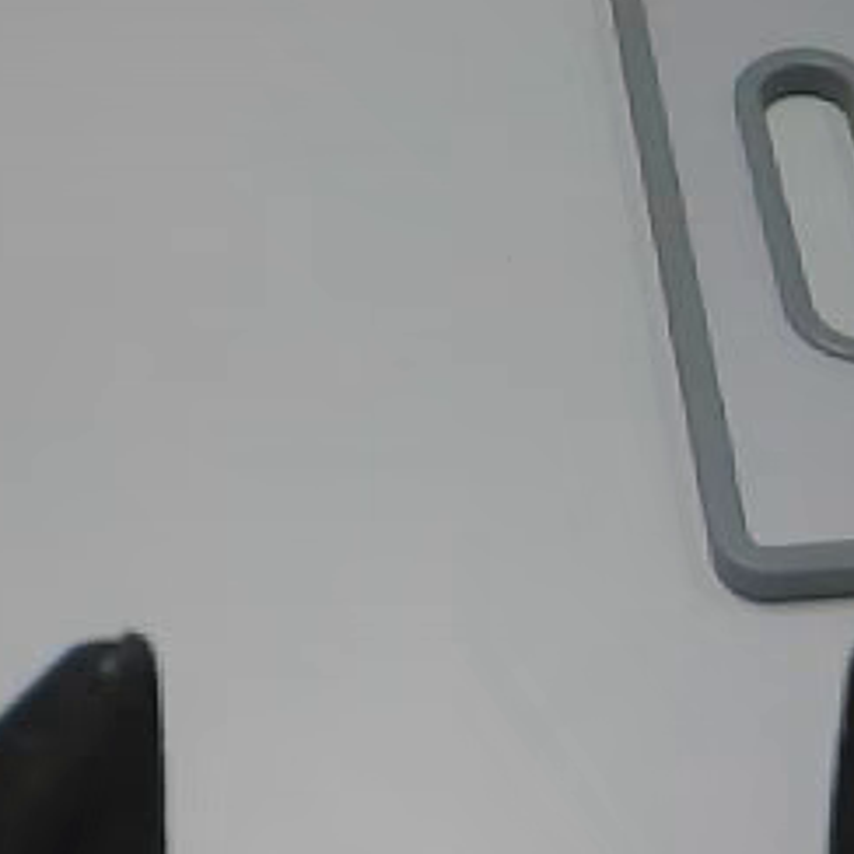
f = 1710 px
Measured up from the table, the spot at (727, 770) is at 0mm.
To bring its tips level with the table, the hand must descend 225mm.
